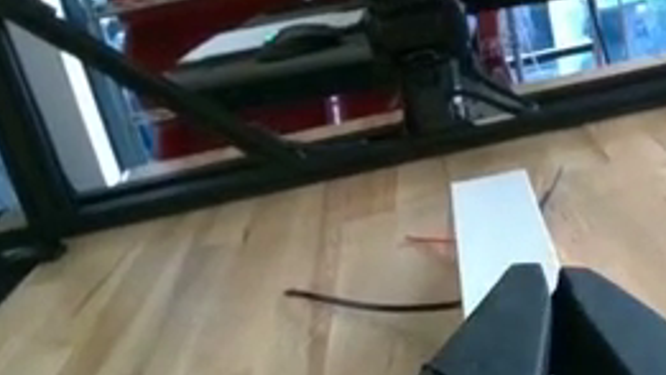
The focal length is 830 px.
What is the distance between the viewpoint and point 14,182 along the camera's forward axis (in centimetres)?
78.0

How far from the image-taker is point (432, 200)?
630mm

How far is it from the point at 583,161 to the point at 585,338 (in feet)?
1.86

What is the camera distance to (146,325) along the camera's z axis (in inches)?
22.06

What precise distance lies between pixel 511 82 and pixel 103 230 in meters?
0.39

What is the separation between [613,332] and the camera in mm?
80

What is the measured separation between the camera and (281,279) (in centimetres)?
57.2

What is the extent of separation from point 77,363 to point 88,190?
0.977 feet

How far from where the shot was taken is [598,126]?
0.69 meters

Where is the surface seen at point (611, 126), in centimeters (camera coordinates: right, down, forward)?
(23.8, -5.2, 68.0)

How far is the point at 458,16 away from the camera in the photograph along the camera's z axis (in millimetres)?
703

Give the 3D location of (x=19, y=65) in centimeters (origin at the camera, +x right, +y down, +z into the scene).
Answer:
(-26.3, -10.6, 76.3)

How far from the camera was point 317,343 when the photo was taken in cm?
48.2

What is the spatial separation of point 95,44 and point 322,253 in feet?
0.93

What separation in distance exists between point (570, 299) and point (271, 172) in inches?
25.78

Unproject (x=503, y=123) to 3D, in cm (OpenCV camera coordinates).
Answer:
(15.1, -5.6, 71.4)

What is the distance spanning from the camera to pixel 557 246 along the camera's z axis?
51.0cm

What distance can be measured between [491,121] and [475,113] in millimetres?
30
